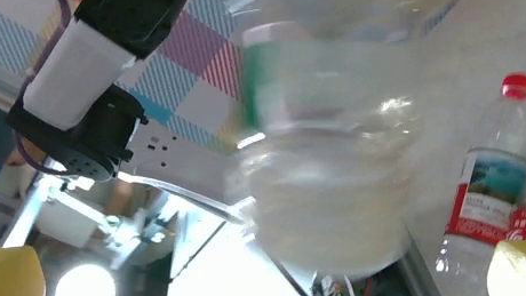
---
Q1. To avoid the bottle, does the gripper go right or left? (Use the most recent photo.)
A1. Left.

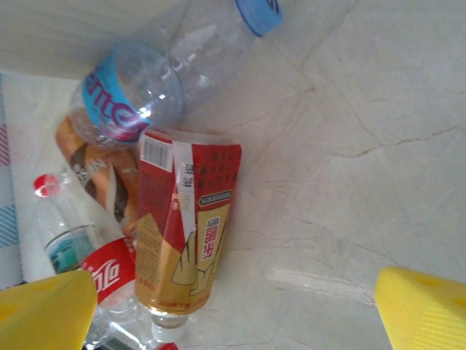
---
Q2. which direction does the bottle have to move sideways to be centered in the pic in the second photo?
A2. Right.

